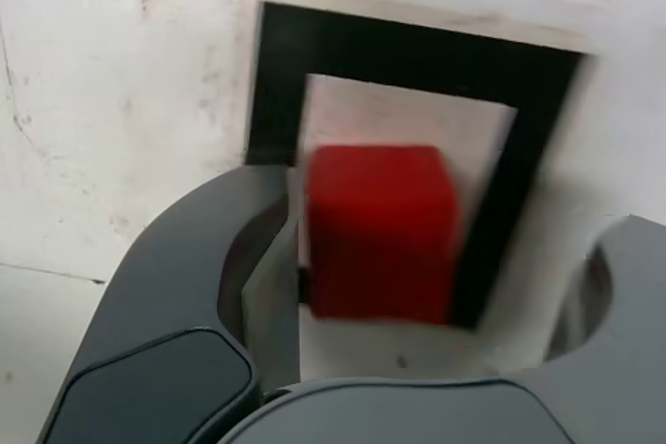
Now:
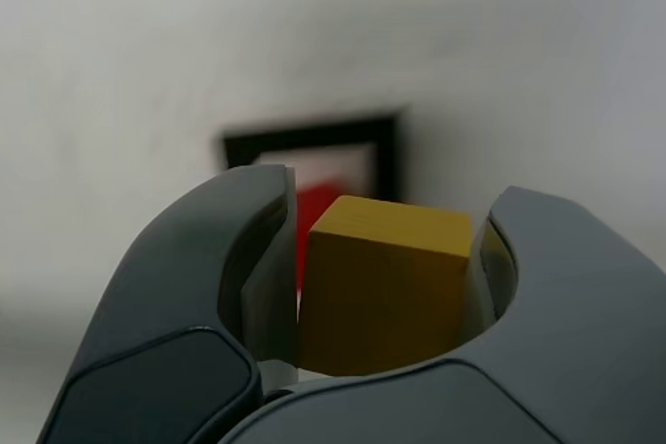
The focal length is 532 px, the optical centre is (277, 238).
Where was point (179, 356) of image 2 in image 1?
on the gripper
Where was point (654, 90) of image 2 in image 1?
out of view
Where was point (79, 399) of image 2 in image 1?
on the gripper
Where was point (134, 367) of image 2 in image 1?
on the gripper
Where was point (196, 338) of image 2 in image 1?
on the gripper
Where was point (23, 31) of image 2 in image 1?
out of view
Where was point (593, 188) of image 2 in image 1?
out of view
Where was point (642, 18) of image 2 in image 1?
out of view
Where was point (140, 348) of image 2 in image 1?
on the gripper
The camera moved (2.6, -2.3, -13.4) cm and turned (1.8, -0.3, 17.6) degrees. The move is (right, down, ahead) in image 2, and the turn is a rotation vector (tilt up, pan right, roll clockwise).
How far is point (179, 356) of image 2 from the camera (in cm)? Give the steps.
Same point in image 1: it moves with the camera, so can't triangulate
Depth by eye ≈ 7.2 cm
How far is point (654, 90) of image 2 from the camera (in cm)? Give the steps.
Same point in image 1: out of view, so can't triangulate
Depth by eye ≈ 27.6 cm
